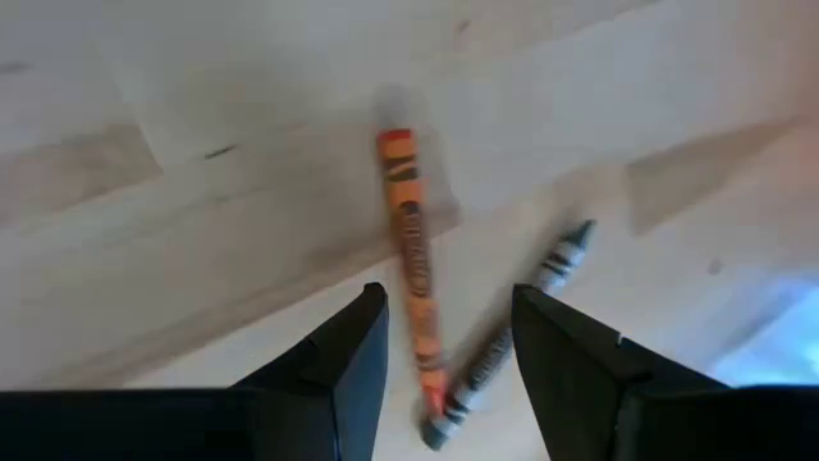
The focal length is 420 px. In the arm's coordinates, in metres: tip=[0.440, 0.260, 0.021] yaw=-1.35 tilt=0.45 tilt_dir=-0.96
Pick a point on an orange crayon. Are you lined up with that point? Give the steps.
Orange crayon: pixel (397, 140)
Where the gripper would land: (424, 280)
Error right in the image ≈ -0.010 m
Error up in the image ≈ 0.042 m
Image right, in the arm's axes = (cos(yaw), sin(yaw)) = (cos(-1.35), sin(-1.35)) = (0.219, -0.976)
Image up, in the arm's axes = (-sin(yaw), cos(yaw)) = (0.976, 0.219)
Move = error right × image right + error up × image up = -0.010 × (0.219, -0.976) + 0.042 × (0.976, 0.219) = (0.039, 0.019) m
New position = tip + move = (0.440, 0.260) + (0.039, 0.019) = (0.479, 0.279) m
Distance to move = √(0.039² + 0.019²) = 0.043 m
Lined up (within 0.02 m)? 0.043 ≥ 0.02, so no
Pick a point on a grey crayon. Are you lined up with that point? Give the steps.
Grey crayon: pixel (564, 258)
Where the gripper would land: (424, 280)
Error right in the image ≈ 0.052 m
Error up in the image ≈ 0.004 m
Image right, in the arm's axes = (cos(yaw), sin(yaw)) = (cos(-1.35), sin(-1.35)) = (0.219, -0.976)
Image up, in the arm's axes = (-sin(yaw), cos(yaw)) = (0.976, 0.219)
Move = error right × image right + error up × image up = 0.052 × (0.219, -0.976) + 0.004 × (0.976, 0.219) = (0.015, -0.050) m
New position = tip + move = (0.440, 0.260) + (0.015, -0.050) = (0.455, 0.210) m
Distance to move = √(0.015² + (-0.050)²) = 0.052 m
Lined up (within 0.02 m)? 0.052 ≥ 0.02, so no
